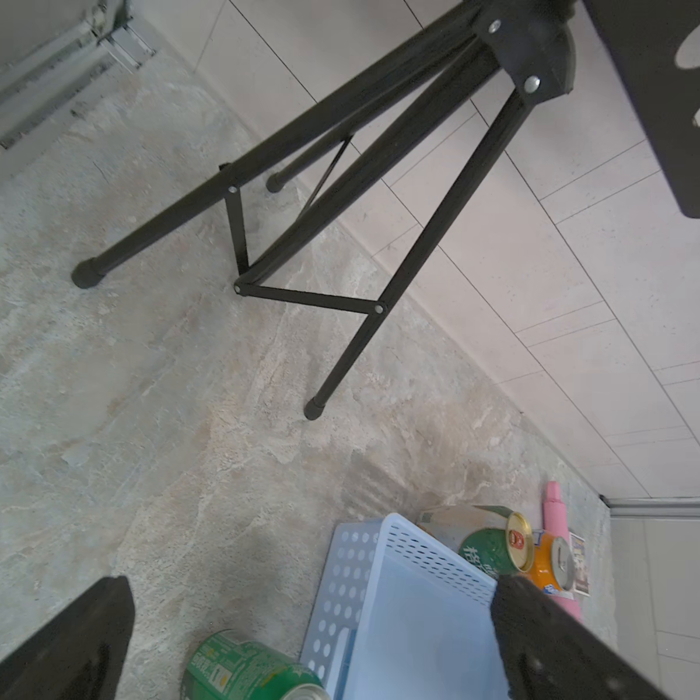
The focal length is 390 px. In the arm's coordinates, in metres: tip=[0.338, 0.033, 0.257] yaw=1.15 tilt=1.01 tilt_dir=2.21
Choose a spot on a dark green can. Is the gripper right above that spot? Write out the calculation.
Dark green can: pixel (235, 669)
Where the gripper would land: (102, 547)
Offset right in the picture ≈ 0.076 m
Offset up in the picture ≈ -0.067 m
Picture right, in the arm's axes = (cos(yaw), sin(yaw)) = (cos(1.15), sin(1.15)) = (0.408, 0.913)
Picture up, in the arm's axes = (-sin(yaw), cos(yaw)) = (-0.913, 0.408)
Move = offset right × picture right + offset up × picture up = 0.076 × (0.408, 0.913) + (-0.067) × (-0.913, 0.408) = (0.092, 0.042) m
New position = tip + move = (0.338, 0.033) + (0.092, 0.042) = (0.430, 0.075) m
Length of the move = √(0.092² + 0.042²) = 0.101 m
Lined up (within 0.02 m)? 0.101 ≥ 0.02, so no
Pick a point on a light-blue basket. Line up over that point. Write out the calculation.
Light-blue basket: pixel (398, 637)
Where the gripper would land: (102, 547)
Offset right in the picture ≈ 0.300 m
Offset up in the picture ≈ -0.091 m
Picture right, in the arm's axes = (cos(yaw), sin(yaw)) = (cos(1.15), sin(1.15)) = (0.408, 0.913)
Picture up, in the arm's axes = (-sin(yaw), cos(yaw)) = (-0.913, 0.408)
Move = offset right × picture right + offset up × picture up = 0.300 × (0.408, 0.913) + (-0.091) × (-0.913, 0.408) = (0.205, 0.237) m
New position = tip + move = (0.338, 0.033) + (0.205, 0.237) = (0.543, 0.270) m
Length of the move = √(0.205² + 0.237²) = 0.313 m
Lined up before the move (within 0.02 m)? 0.313 ≥ 0.02, so no
